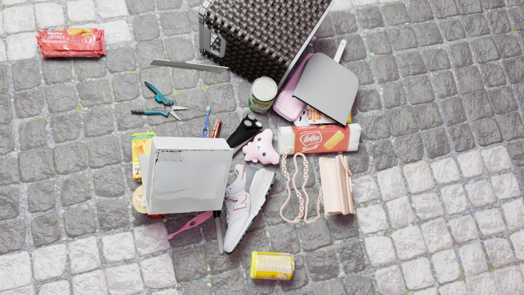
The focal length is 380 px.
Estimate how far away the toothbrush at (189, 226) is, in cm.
96.8
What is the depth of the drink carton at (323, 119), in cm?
102.7
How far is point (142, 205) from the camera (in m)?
0.879
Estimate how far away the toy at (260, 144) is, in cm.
100.9
